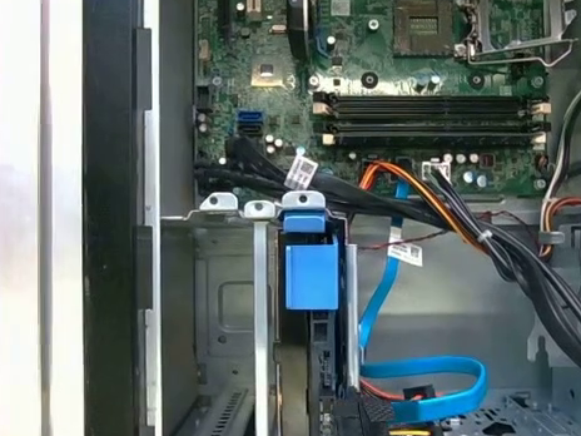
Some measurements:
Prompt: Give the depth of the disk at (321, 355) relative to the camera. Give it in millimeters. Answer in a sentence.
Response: Looking through the camera, the disk at (321, 355) is about 204 mm away.

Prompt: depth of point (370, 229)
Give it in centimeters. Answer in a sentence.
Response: Seen from the camera, point (370, 229) lies at a depth of 31.8 cm.

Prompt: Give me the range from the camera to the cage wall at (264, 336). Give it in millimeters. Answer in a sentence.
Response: The distance between the lens and the cage wall at (264, 336) is 203 mm.

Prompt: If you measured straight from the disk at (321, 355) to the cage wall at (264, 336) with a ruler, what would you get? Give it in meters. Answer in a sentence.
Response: The vector from the disk at (321, 355) to the cage wall at (264, 336) has a length of 0.025 m.

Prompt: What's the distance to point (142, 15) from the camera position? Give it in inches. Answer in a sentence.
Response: Point (142, 15) appears at a camera distance of 7.7 in.

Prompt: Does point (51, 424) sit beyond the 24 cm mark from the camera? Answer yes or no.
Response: Yes.

